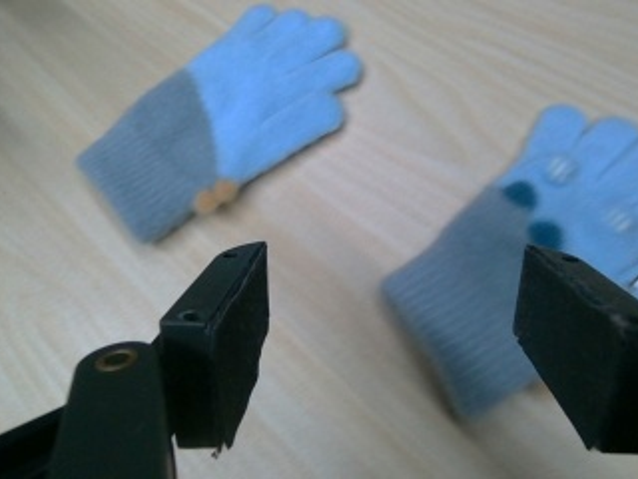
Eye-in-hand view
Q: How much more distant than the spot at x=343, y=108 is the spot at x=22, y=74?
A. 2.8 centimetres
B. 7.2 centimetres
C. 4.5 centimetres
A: C
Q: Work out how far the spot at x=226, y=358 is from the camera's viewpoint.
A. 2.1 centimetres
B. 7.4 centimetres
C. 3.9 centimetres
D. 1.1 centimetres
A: B
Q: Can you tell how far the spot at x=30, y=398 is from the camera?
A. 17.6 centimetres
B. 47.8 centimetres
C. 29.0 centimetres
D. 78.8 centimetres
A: A
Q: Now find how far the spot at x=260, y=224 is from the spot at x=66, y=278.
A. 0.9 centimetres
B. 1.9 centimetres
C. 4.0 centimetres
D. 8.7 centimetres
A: D
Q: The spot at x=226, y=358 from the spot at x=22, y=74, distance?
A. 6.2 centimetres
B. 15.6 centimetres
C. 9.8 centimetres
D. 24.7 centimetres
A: D
